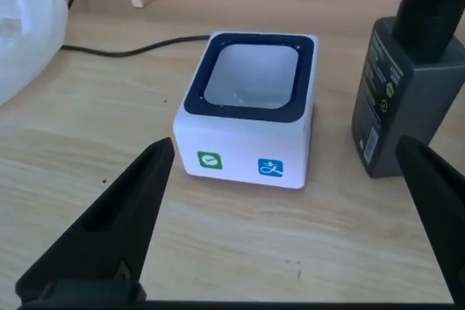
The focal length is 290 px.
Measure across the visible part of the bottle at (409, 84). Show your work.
Physical size ≈ 6.1 cm
Edges: (363, 73), (455, 95)
Apparent size = √((455 - 363)² + (95 - 73)²) = 95 px
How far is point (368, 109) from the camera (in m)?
0.20
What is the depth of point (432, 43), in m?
0.15
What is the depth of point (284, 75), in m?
0.21
